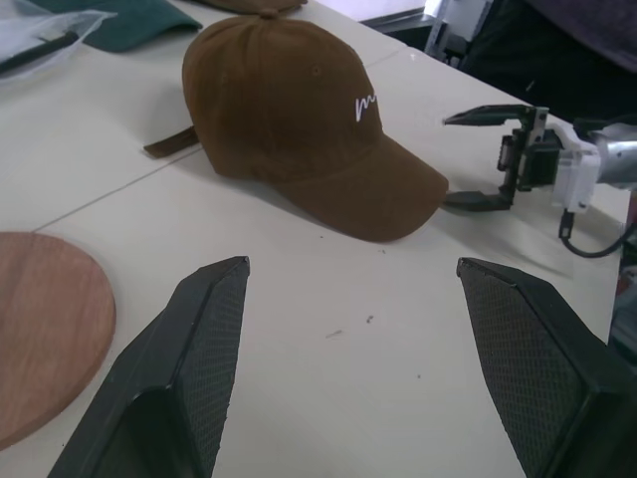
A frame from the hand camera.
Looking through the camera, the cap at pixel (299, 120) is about 13 inches away.
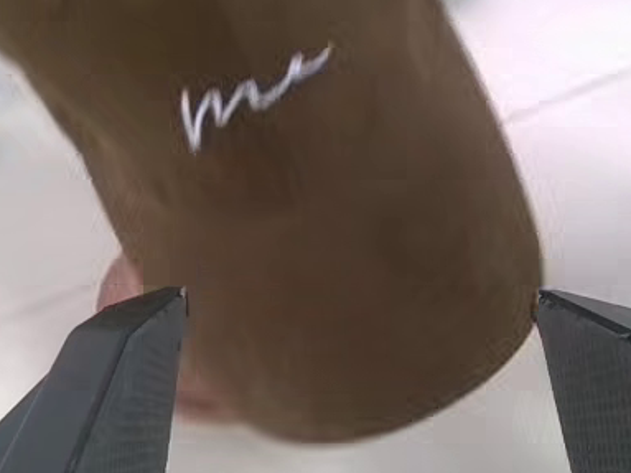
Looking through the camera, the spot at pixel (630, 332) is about 3 inches away.
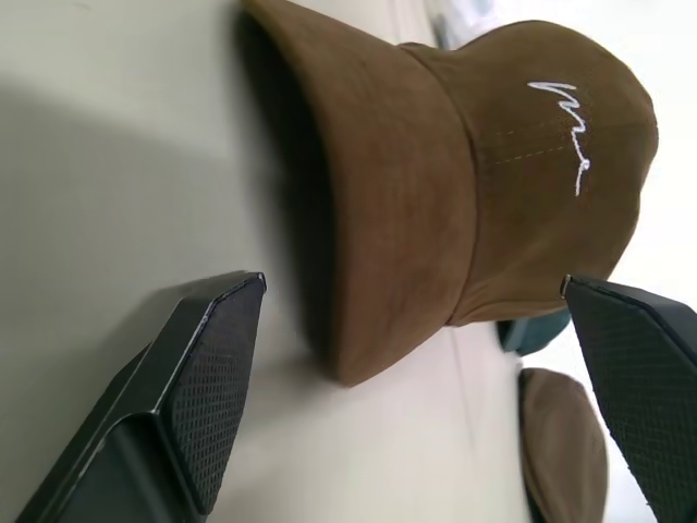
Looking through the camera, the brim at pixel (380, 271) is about 4 inches away.
